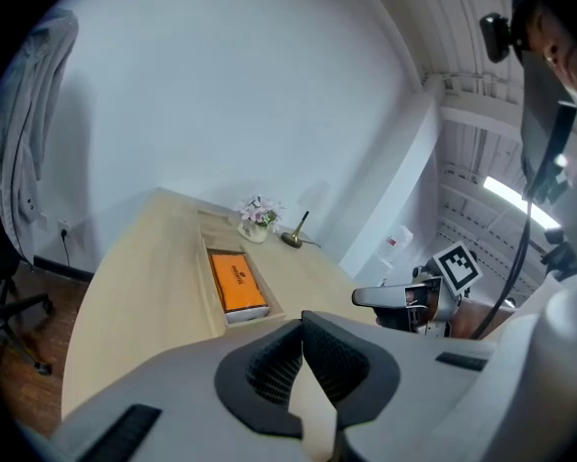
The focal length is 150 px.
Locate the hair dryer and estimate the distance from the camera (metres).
Hair dryer not visible
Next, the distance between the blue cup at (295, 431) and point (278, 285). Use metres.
Not found
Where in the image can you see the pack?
(240, 285)
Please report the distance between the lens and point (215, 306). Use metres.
0.207 metres
